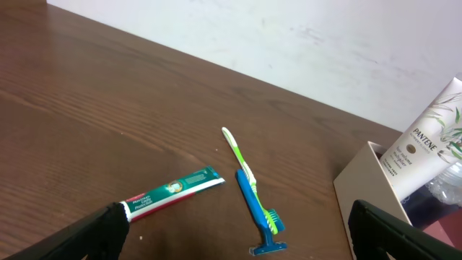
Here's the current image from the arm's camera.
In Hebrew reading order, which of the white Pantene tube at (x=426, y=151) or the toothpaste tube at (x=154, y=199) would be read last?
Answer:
the toothpaste tube
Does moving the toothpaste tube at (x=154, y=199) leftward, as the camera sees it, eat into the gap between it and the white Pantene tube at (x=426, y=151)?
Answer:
no
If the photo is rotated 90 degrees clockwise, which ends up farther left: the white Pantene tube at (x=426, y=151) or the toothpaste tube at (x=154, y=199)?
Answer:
the toothpaste tube
